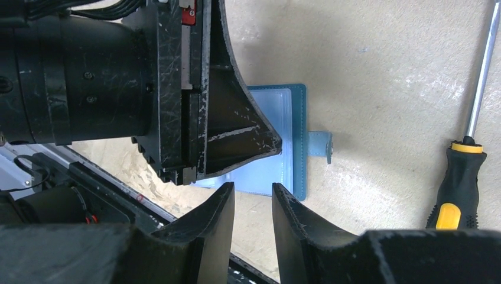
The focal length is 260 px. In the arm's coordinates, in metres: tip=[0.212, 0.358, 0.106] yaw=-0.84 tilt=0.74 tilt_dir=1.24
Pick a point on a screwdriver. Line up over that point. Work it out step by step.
Screwdriver: pixel (453, 216)
Where the gripper would land: (293, 159)
Offset right in the picture ~ 0.117 m
Offset up in the picture ~ -0.025 m
Picture right, in the arm's axes = (cos(yaw), sin(yaw)) = (cos(-0.84), sin(-0.84)) = (0.667, -0.745)
Picture up, in the arm's axes = (-sin(yaw), cos(yaw)) = (0.745, 0.667)
Move = offset right * picture right + offset up * picture up = 0.117 * (0.667, -0.745) + (-0.025) * (0.745, 0.667) = (0.059, -0.104) m
New position = tip + move = (0.212, 0.358) + (0.059, -0.104) = (0.271, 0.254) m
Length of the move = sqrt(0.059**2 + (-0.104)**2) = 0.120 m
Lined up before the move (within 0.02 m)? 0.120 >= 0.02, so no
